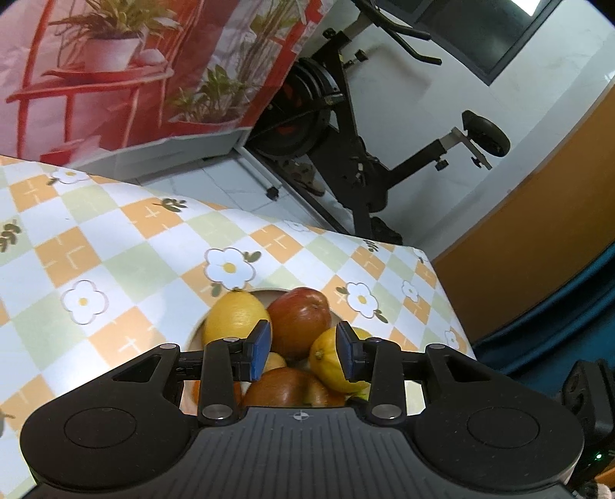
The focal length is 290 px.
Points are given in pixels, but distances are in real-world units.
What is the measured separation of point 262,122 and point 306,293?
1.155 meters

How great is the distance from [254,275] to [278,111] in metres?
1.050

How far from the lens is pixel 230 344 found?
106 mm

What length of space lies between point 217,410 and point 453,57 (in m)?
1.432

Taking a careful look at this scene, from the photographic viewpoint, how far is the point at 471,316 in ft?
2.579

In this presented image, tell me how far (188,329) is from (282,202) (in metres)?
1.070

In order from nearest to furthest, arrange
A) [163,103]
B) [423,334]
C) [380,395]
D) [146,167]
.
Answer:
[380,395] < [423,334] < [163,103] < [146,167]

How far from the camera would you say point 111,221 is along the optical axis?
25.3 cm

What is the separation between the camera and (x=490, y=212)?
2.226 feet

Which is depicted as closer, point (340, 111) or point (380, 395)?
point (380, 395)

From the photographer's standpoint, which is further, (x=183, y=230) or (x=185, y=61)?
(x=185, y=61)

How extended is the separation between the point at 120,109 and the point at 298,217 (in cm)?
85.1

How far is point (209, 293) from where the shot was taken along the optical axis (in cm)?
27.1

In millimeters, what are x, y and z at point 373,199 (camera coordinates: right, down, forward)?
(294, -248, 1128)

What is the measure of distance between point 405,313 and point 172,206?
355mm

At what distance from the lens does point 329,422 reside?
0.195 feet

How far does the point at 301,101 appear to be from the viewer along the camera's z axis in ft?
3.471

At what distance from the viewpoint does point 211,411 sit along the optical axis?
0.063 metres

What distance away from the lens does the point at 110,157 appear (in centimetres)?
66.5

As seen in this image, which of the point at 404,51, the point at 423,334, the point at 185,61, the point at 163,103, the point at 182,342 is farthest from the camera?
the point at 404,51

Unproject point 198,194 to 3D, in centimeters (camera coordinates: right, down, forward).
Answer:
(-38.9, -25.1, 102.6)

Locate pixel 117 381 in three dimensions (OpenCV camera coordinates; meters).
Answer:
(-0.053, 0.035, 0.066)
